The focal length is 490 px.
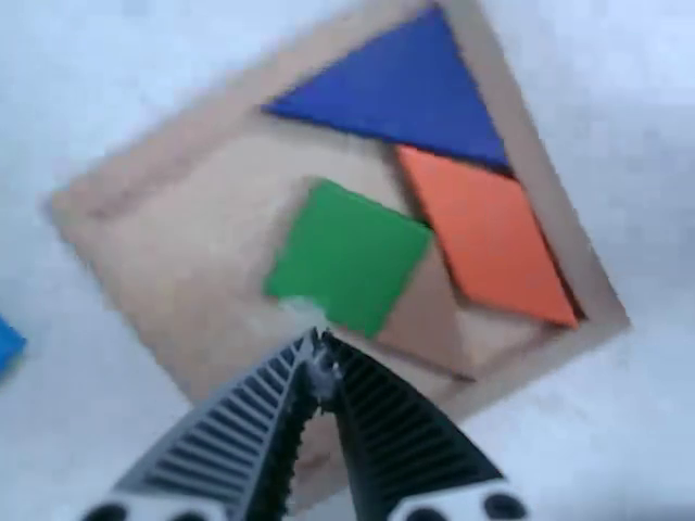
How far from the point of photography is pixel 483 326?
0.478 feet

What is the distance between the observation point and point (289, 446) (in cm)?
9.8

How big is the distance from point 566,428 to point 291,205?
11.1cm

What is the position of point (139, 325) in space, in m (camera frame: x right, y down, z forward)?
(-0.062, 0.019, 0.146)

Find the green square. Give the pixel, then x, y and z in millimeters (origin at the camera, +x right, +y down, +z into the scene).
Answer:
(348, 255), at (0, -2, 135)

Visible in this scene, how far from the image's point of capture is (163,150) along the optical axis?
13.1 cm

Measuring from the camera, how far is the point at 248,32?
0.416 ft

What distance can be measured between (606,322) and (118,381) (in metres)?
0.145

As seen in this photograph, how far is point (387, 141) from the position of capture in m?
0.128

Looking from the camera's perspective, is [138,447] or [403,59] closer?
[403,59]

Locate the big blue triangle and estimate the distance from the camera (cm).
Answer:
[402, 91], 12.2 cm

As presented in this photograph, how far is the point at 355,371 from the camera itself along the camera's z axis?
10.7 cm

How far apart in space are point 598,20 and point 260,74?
89mm

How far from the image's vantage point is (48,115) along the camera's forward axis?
0.131 metres

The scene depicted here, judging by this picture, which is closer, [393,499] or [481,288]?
[393,499]

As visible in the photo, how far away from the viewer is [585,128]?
0.134 m

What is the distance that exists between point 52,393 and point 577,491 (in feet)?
0.559

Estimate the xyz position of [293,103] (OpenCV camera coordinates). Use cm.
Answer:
(-1.4, -4.0, 12.4)

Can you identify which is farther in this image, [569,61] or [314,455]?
[314,455]
